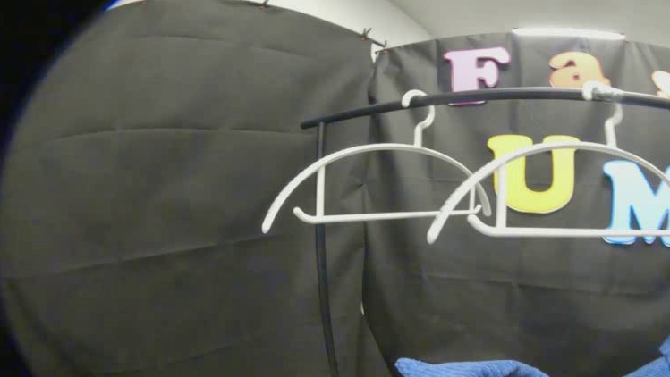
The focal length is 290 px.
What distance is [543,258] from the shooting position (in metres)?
0.658

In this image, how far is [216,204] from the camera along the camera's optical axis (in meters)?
0.802

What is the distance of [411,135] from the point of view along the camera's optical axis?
1.087 metres

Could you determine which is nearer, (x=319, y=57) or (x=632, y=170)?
(x=632, y=170)

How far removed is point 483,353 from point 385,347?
0.391 m

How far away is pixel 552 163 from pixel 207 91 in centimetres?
117.0

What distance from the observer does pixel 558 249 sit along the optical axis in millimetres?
633

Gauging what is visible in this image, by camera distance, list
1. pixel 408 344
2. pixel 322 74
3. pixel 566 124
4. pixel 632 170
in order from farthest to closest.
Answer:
pixel 322 74 > pixel 408 344 > pixel 566 124 > pixel 632 170

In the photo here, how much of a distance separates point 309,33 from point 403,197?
944mm

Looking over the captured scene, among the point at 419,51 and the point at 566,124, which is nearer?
the point at 566,124

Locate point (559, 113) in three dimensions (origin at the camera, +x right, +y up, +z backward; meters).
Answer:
(0.748, 0.352, -0.753)

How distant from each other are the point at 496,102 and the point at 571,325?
3.099 ft

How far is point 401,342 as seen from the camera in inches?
35.10

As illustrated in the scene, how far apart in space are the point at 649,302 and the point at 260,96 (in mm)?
1477

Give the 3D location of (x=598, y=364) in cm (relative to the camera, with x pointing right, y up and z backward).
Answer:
(75.5, -58.0, -40.7)

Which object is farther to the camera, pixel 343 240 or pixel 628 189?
pixel 343 240

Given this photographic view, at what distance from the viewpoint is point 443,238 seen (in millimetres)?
892

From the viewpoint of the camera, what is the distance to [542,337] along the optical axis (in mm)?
574

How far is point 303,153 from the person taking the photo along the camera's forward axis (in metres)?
1.006

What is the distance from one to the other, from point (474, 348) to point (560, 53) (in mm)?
1343

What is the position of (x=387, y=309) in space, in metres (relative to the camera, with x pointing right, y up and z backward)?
(0.178, -0.506, -0.953)

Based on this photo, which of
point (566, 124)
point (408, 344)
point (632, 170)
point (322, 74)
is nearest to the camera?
point (632, 170)

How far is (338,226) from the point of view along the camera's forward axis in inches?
39.44
